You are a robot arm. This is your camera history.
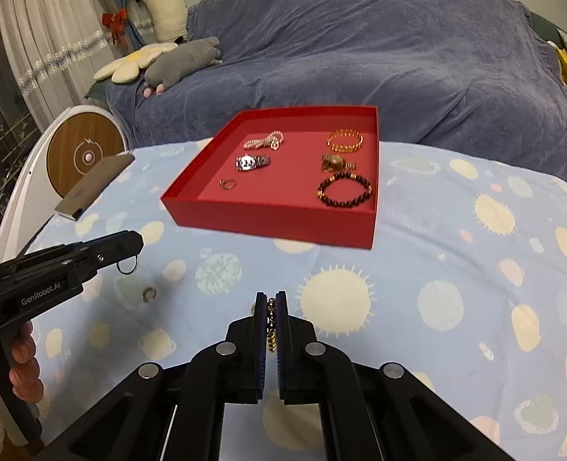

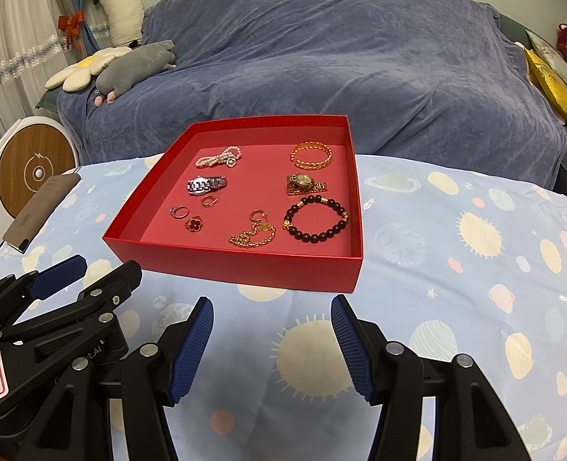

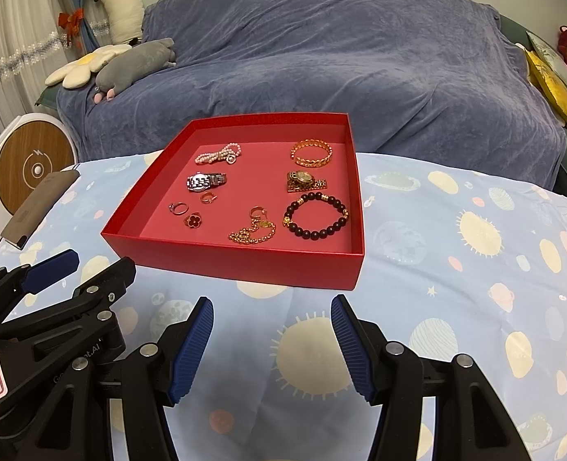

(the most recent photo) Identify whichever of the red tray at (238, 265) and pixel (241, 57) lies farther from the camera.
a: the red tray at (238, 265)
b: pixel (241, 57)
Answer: b
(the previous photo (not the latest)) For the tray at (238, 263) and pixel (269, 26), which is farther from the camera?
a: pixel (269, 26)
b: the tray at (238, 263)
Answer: a
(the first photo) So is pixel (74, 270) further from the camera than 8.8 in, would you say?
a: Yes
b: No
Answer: b
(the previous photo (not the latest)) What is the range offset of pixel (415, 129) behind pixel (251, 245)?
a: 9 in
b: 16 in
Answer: b
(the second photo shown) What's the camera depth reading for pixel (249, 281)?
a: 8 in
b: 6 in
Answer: a
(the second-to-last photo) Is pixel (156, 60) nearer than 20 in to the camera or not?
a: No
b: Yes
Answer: a
